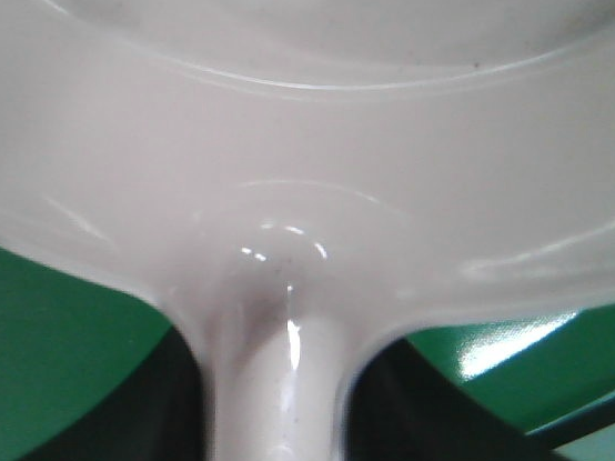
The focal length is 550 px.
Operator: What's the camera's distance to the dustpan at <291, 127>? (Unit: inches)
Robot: 5.0 inches or so.
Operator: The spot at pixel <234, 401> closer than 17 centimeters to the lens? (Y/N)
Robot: Y
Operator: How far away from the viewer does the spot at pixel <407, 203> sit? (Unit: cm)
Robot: It's 11.7 centimeters away.
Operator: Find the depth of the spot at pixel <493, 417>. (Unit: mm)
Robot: Around 77 millimeters.
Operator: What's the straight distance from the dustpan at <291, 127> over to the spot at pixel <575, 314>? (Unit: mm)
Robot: approx 116 millimeters
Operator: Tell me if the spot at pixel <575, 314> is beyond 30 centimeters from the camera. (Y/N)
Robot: N
